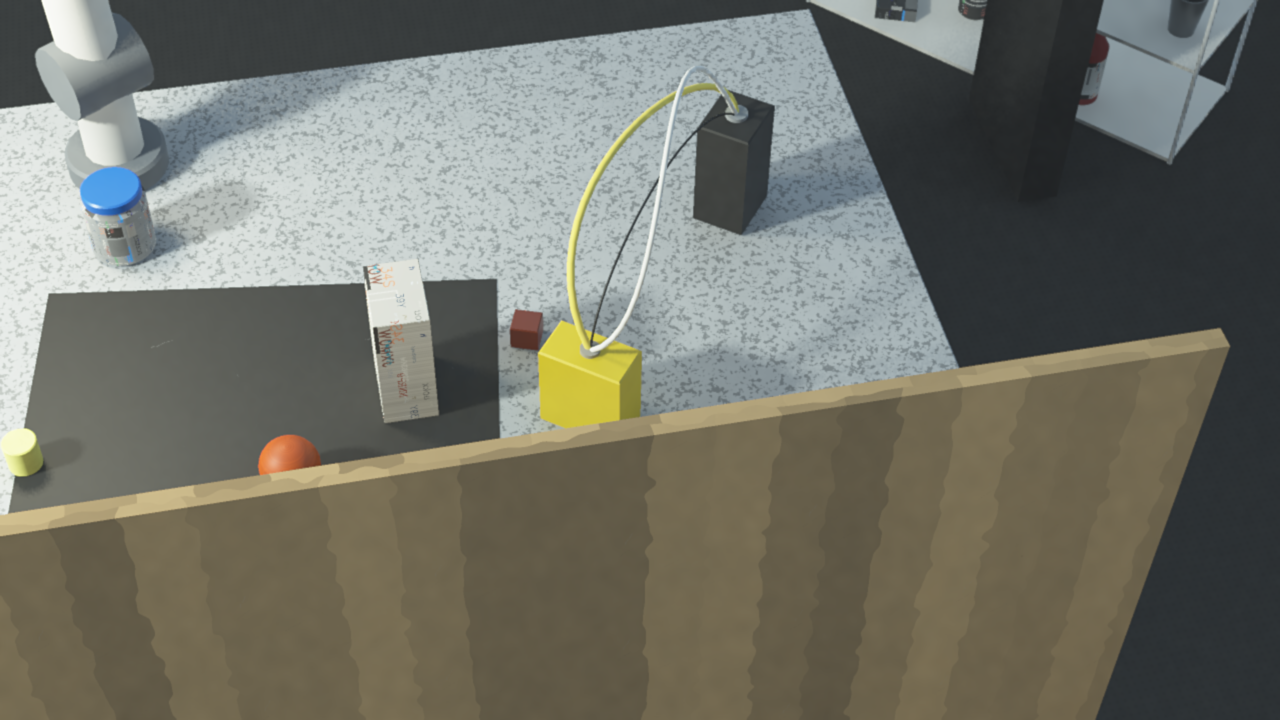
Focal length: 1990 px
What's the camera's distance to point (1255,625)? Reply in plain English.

Point (1255,625) sits about 3.08 meters away.

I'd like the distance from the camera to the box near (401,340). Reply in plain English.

Estimated at 2.14 meters.

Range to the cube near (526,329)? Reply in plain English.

Depth: 2.29 meters.

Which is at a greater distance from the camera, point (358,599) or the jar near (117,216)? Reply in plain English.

The jar near (117,216) is farther.

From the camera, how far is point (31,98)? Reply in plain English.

Looks like 3.84 meters.

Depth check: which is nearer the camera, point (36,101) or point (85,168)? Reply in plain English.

Point (85,168) is nearer.

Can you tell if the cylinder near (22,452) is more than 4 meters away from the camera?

no

